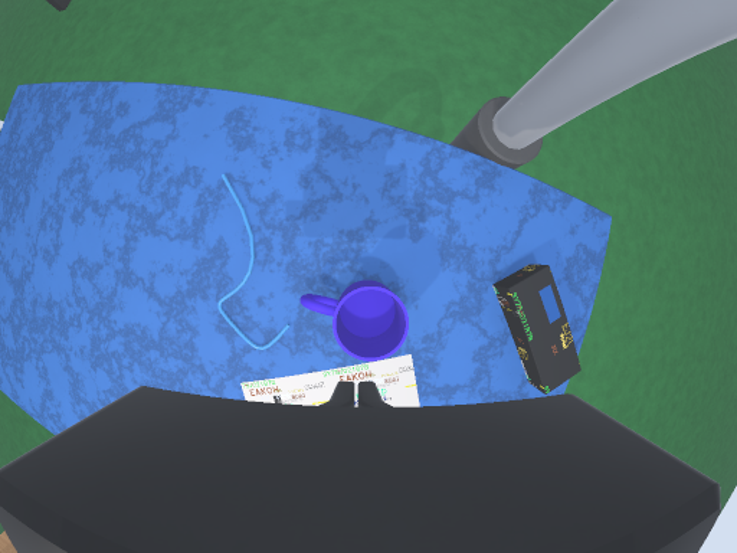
the box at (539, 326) lateral side vs the fingertips - Right.
pixel (206, 316) lateral side vs the fingertips - Left.
pixel (461, 395) separation from fingertips - 0.31m.
forward end effector travel left to the mug - 0.25m.
the box distance along gripper axis - 0.21m.
